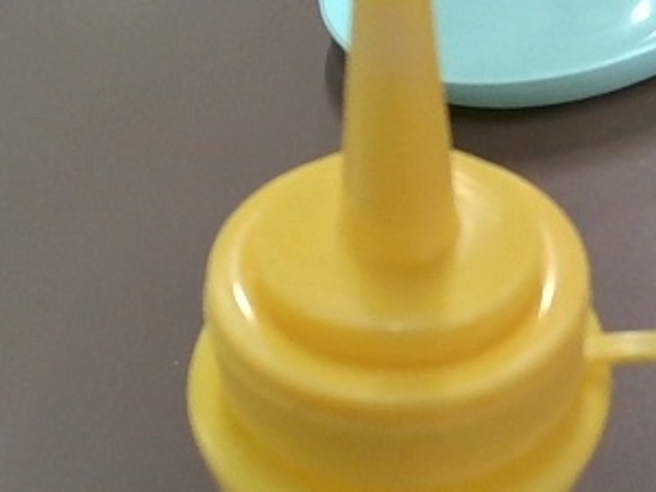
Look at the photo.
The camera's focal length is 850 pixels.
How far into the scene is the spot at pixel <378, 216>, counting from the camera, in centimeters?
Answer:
8.7 cm
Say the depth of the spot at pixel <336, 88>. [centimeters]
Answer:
36.9 cm
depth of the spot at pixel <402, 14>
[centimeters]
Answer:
7.8 cm
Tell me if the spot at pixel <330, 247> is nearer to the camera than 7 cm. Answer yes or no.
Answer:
no
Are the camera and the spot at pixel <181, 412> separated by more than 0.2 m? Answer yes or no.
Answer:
yes
